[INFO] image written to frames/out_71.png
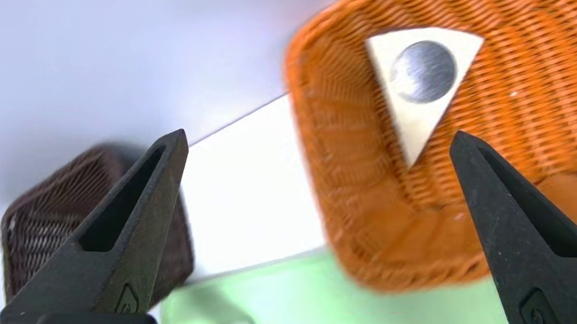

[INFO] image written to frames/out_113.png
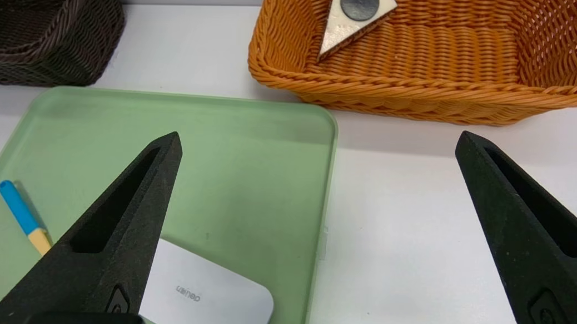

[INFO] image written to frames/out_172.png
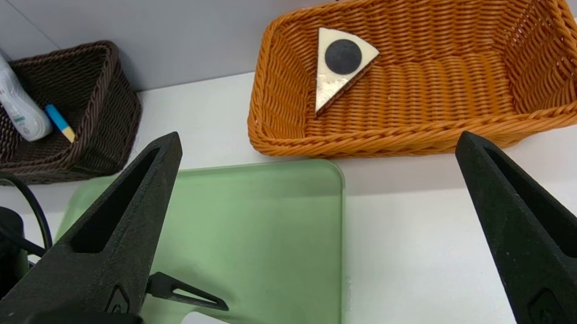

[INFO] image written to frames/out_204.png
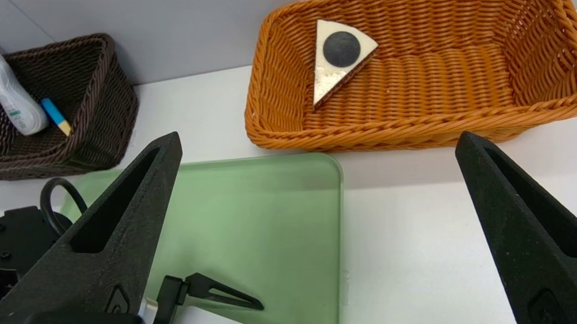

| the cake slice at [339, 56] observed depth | 391mm |
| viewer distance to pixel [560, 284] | 66mm |
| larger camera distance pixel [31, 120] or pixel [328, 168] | Pixel [31, 120] |
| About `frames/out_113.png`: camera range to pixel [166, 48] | 477mm |
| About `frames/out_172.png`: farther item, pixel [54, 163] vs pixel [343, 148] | Pixel [54, 163] |
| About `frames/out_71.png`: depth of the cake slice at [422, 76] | 240mm |
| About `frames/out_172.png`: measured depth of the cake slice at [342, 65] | 396mm |
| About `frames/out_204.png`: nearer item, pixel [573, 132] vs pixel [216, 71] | Pixel [573, 132] |
